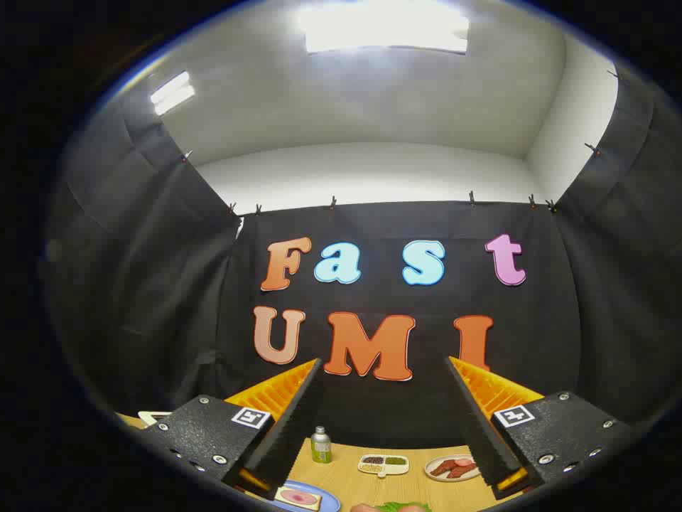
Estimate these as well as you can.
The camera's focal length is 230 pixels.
If I'm looking through this camera, how far away is pixel 486,355 in inches? 26
How far apart are pixel 447,117 and pixel 486,355 in real space, point to point in inches? 96
Of pixel 404,323 and pixel 447,117, which one is farther from the camera? pixel 447,117
What's the depth to pixel 400,381 in inches? 29
I'd like the distance from the camera to pixel 570,207. Measure in inches. 29
What's the z-distance of pixel 351,277 from the camera in inches? 41
Is pixel 257,133 less than 200 inches out from the lens? yes
